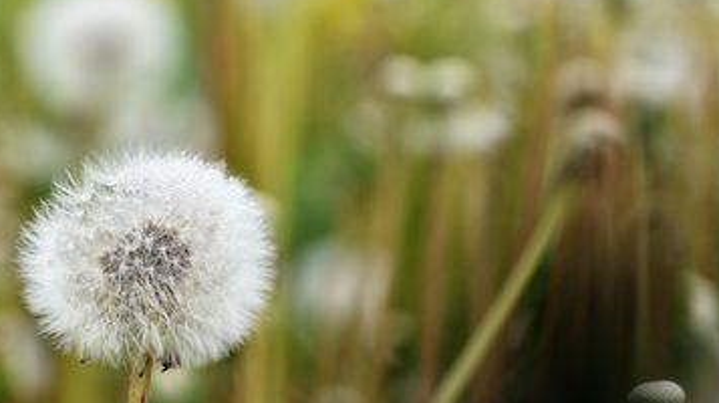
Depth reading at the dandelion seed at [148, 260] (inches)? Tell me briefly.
Somewhere near 20in.
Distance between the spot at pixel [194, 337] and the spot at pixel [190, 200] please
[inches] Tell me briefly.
Just about 1in.
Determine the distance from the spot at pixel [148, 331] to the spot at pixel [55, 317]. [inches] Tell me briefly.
Roughly 1in.
